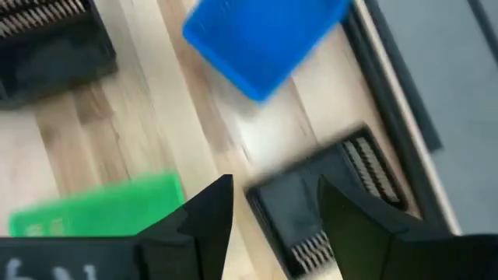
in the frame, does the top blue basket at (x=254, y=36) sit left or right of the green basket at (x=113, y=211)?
right
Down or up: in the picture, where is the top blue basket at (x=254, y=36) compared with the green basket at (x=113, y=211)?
up
